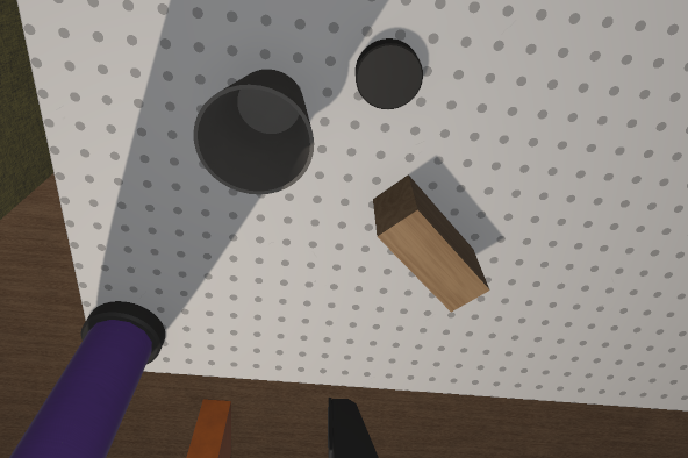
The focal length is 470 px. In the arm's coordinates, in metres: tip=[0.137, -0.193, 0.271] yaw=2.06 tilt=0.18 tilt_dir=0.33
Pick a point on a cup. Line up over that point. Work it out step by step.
Cup: at (256, 134)
Going straight down, the gripper lands at: (283, 55)
Offset right in the picture ~ -0.024 m
Offset up in the picture ~ -0.070 m
Picture right, in the arm's axes = (cos(yaw), sin(yaw)) = (cos(2.06), sin(2.06)) = (-0.470, 0.883)
Picture up, in the arm's axes = (-sin(yaw), cos(yaw)) = (-0.883, -0.470)
Move = offset right * picture right + offset up * picture up = -0.024 * (-0.470, 0.883) + (-0.070) * (-0.883, -0.470) = (0.073, 0.012) m
Target = tip + move = (0.137, -0.193) + (0.073, 0.012) = (0.210, -0.181) m
Distance to move = sqrt(0.073**2 + 0.012**2) = 0.074 m
Already lined up (within 0.02 m)? 0.074 >= 0.02, so no
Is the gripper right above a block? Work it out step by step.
Block: at (428, 244)
Going straight down, the gripper lands at: (283, 55)
Offset right in the picture ~ 0.134 m
Offset up in the picture ~ -0.144 m
Picture right, in the arm's axes = (cos(yaw), sin(yaw)) = (cos(2.06), sin(2.06)) = (-0.470, 0.883)
Picture up, in the arm's axes = (-sin(yaw), cos(yaw)) = (-0.883, -0.470)
Move = offset right * picture right + offset up * picture up = 0.134 * (-0.470, 0.883) + (-0.144) * (-0.883, -0.470) = (0.064, 0.186) m
Target = tip + move = (0.137, -0.193) + (0.064, 0.186) = (0.201, -0.007) m
Distance to move = sqrt(0.064**2 + 0.186**2) = 0.197 m
Lined up (within 0.02 m)? 0.197 >= 0.02, so no
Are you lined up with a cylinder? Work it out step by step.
Cylinder: at (388, 73)
Going straight down, the gripper lands at: (283, 55)
Offset right in the picture ~ 0.089 m
Offset up in the picture ~ -0.005 m
Picture right, in the arm's axes = (cos(yaw), sin(yaw)) = (cos(2.06), sin(2.06)) = (-0.470, 0.883)
Picture up, in the arm's axes = (-sin(yaw), cos(yaw)) = (-0.883, -0.470)
Move = offset right * picture right + offset up * picture up = 0.089 * (-0.470, 0.883) + (-0.005) * (-0.883, -0.470) = (-0.037, 0.081) m
Target = tip + move = (0.137, -0.193) + (-0.037, 0.081) = (0.100, -0.112) m
Distance to move = sqrt((-0.037)**2 + 0.081**2) = 0.089 m
Lined up (within 0.02 m)? 0.089 >= 0.02, so no
